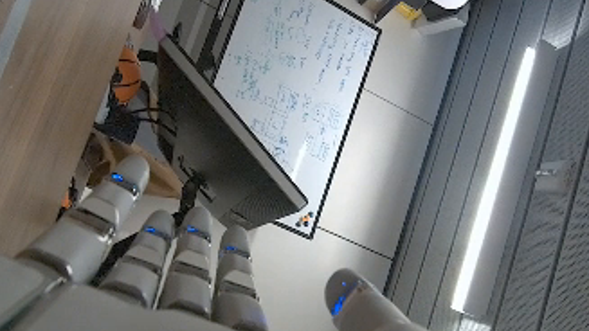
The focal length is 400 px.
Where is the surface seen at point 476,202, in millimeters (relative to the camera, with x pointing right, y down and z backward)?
(937, 190, -2146)

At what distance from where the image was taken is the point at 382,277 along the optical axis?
253.6 centimetres

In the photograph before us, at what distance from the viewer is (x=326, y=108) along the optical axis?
89.91 inches

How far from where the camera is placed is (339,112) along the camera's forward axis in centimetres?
230.6

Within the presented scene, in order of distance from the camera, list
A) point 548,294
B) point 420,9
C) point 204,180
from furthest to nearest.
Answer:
1. point 420,9
2. point 548,294
3. point 204,180

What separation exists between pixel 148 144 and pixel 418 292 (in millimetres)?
1624

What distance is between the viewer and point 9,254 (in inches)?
14.14

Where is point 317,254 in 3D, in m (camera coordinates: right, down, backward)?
(0.136, 0.514, -2.424)

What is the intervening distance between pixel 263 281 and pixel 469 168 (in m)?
1.299

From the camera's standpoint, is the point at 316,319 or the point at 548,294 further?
the point at 316,319

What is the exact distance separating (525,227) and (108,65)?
1.840 meters

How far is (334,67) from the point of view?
7.624 ft

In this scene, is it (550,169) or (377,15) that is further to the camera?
(377,15)

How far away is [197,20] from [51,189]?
197.1cm

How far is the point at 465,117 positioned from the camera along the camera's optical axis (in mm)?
2507

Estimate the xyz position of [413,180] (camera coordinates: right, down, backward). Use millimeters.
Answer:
(768, 107, -2689)

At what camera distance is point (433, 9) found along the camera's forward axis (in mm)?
2663

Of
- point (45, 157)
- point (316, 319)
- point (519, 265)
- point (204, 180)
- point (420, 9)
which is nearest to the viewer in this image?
point (45, 157)

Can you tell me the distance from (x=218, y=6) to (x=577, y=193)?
5.984ft

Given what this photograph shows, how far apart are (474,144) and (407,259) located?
715mm

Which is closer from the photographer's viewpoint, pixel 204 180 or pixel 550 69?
pixel 204 180

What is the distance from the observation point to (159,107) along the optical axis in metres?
0.883

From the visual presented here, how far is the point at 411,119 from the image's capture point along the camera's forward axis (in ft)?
8.984
